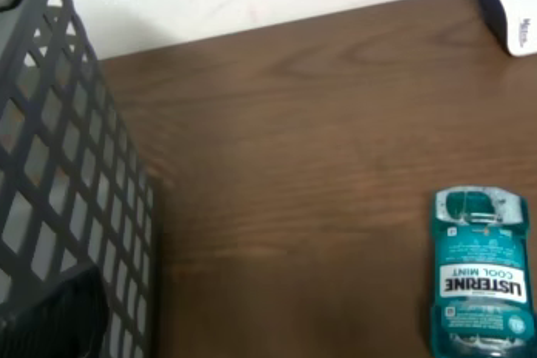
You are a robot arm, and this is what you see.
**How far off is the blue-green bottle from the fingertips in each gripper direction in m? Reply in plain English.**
It's 0.095 m right, 0.189 m down and 0.163 m forward.

